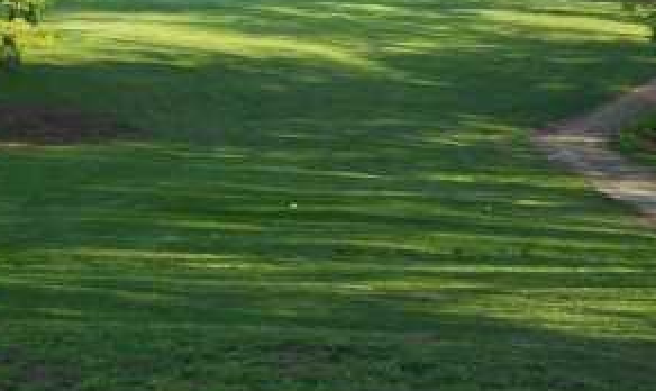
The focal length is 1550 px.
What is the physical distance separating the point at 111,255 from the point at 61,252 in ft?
2.26

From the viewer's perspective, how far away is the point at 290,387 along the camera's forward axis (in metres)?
10.6

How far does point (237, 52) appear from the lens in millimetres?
58279

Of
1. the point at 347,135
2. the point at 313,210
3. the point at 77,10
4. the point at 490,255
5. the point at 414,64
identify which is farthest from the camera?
the point at 77,10

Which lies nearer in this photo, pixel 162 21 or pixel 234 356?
pixel 234 356

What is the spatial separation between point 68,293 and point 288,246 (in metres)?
5.46

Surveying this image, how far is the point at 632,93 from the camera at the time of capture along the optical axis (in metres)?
51.7

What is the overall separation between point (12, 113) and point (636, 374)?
33020mm

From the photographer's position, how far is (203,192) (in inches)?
1111

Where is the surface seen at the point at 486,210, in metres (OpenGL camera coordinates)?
(2.68, -0.25, -26.22)

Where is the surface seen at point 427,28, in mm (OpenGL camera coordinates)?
(4442, 7431, -68400)

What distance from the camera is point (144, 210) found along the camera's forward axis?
2515 centimetres

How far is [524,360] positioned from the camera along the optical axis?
38.3 ft

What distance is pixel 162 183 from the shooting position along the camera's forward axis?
29681 mm

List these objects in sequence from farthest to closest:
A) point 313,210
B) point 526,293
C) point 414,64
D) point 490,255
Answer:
point 414,64 → point 313,210 → point 490,255 → point 526,293

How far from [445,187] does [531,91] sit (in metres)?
22.8

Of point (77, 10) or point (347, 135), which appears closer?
point (347, 135)

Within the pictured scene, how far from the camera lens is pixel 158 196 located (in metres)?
27.3

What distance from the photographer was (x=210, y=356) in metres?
11.7

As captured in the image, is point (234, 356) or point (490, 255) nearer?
point (234, 356)

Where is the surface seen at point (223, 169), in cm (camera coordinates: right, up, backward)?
(-222, 55, -3299)

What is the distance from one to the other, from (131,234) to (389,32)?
45462mm

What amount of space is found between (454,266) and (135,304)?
5.22m
